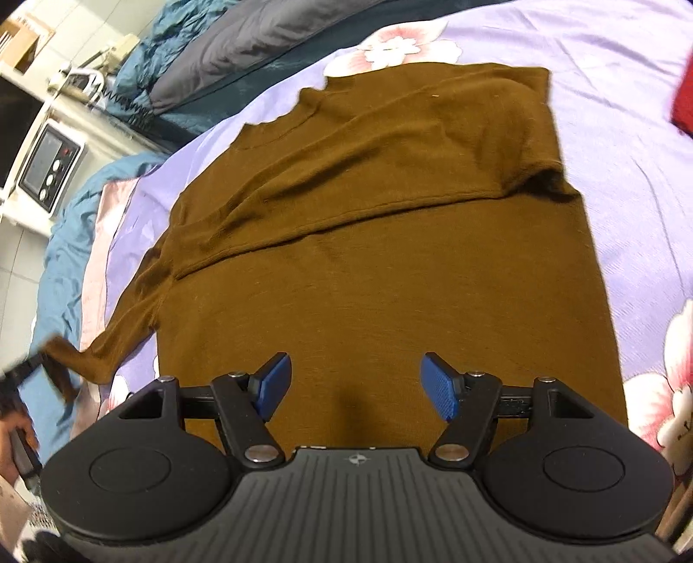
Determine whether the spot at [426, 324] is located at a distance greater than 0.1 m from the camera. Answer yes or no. yes
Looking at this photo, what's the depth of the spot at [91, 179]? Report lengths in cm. I'd say 52.5 cm.
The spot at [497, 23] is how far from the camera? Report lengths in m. That's 0.249 m.
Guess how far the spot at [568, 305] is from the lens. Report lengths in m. That's 0.167 m.
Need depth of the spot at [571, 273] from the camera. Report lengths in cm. About 17.1 cm from the camera.
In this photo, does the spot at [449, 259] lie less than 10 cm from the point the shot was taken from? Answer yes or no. no
